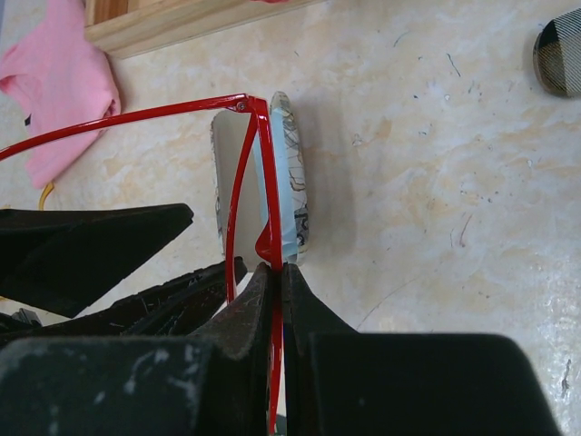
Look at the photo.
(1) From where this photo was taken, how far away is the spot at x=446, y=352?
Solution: 0.033 m
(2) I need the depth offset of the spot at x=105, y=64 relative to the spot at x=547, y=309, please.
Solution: 0.205 m
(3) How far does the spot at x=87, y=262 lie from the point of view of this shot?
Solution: 0.155 m
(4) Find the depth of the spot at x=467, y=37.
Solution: 0.298 m
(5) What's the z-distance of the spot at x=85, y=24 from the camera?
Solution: 0.429 m
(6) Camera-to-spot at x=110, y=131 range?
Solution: 0.474 m
